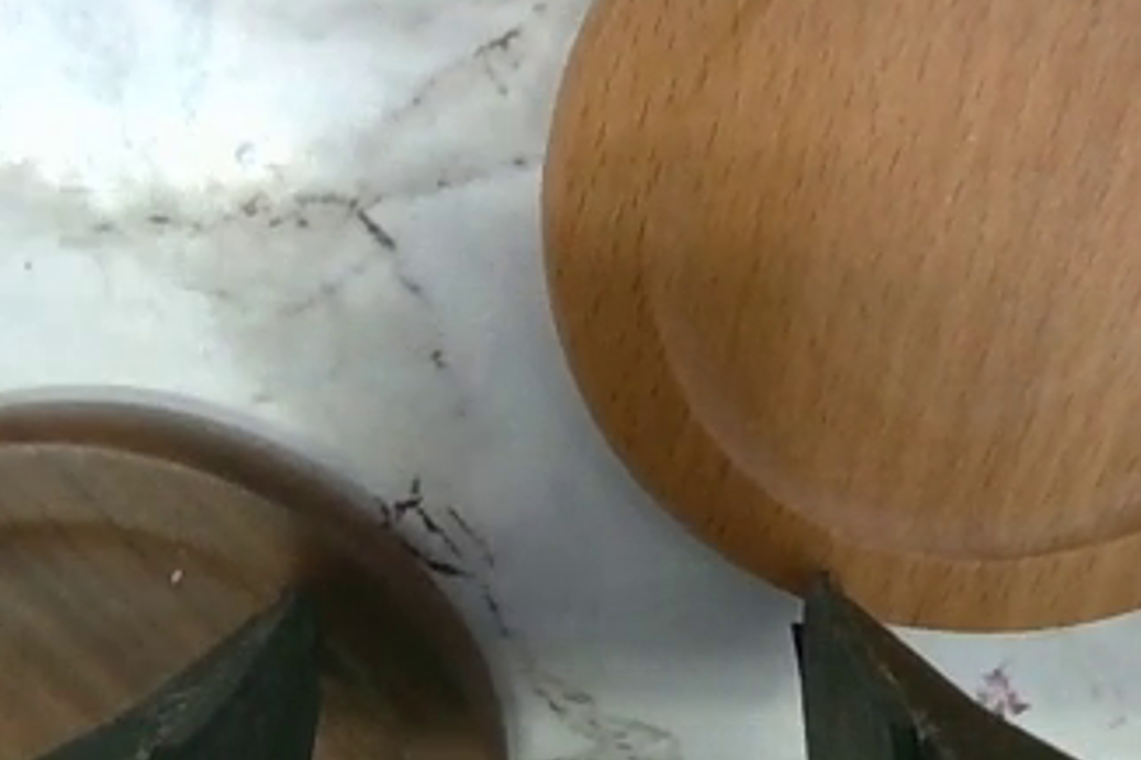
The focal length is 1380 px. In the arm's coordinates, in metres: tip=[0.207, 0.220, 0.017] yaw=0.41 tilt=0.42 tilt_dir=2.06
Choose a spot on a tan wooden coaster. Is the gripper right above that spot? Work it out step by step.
Tan wooden coaster: pixel (1044, 120)
Where the gripper would land: (564, 592)
Gap right in the image ≈ 0.046 m
Gap up in the image ≈ 0.054 m
Image right, in the arm's axes = (cos(yaw), sin(yaw)) = (cos(0.41), sin(0.41)) = (0.917, 0.399)
Image up, in the arm's axes = (-sin(yaw), cos(yaw)) = (-0.399, 0.917)
Move = gap right × image right + gap up × image up = 0.046 × (0.917, 0.399) + 0.054 × (-0.399, 0.917) = (0.021, 0.068) m
Goal = tip + move = (0.207, 0.220) + (0.021, 0.068) = (0.228, 0.288) m
Distance to move = √(0.021² + 0.068²) = 0.071 m
Lined up (within 0.02 m)? 0.071 ≥ 0.02, so no
